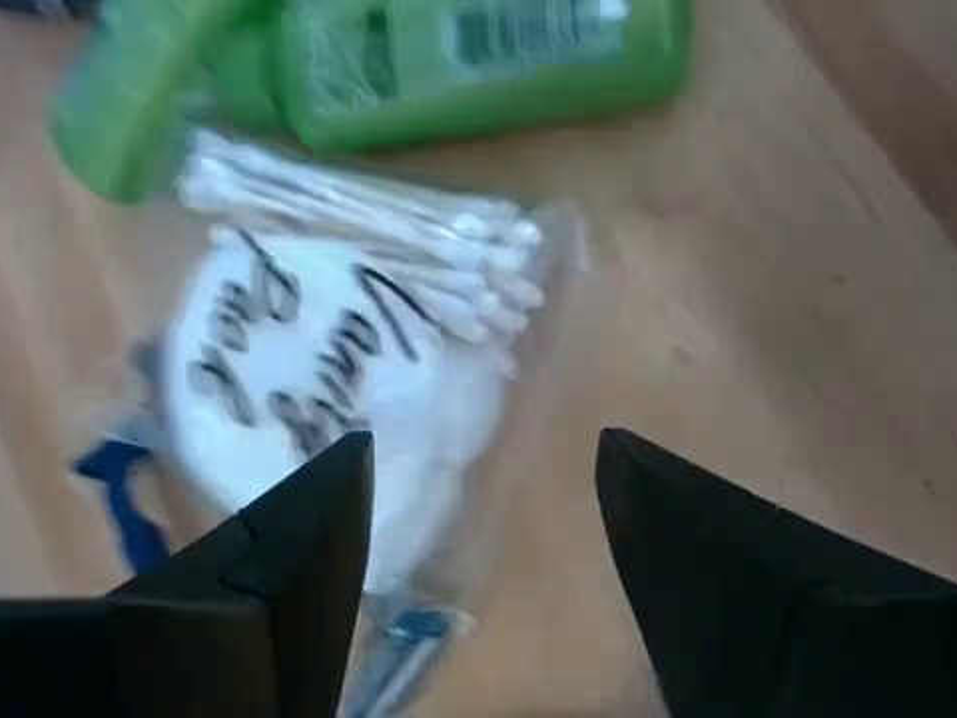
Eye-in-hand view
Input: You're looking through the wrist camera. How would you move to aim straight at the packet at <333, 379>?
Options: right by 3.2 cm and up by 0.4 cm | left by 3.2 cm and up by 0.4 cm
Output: left by 3.2 cm and up by 0.4 cm
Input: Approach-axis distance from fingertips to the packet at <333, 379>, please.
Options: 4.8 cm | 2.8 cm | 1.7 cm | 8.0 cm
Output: 2.8 cm
